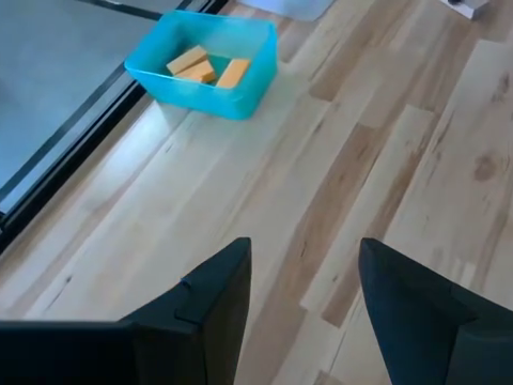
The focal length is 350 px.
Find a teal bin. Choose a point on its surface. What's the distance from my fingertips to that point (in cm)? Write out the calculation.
Where the fingertips would meet: at (311, 256), depth ≈ 11.0 cm
Teal bin: at (235, 37), depth ≈ 50.5 cm
Forward = object depth - fingertip depth = 50.5 - 11.0 = 39.5 cm
Right of the fingertips ≈ -7.4 cm
Down from the fingertips ≈ -25.0 cm
Total distance = sqrt(forward^2 + right^2 + down^2) = sqrt(39.5^2 + (-7.4)^2 + (-25.0)^2) = 47.3 cm
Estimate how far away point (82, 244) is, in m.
0.42
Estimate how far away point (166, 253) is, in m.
0.39
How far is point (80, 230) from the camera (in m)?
0.43
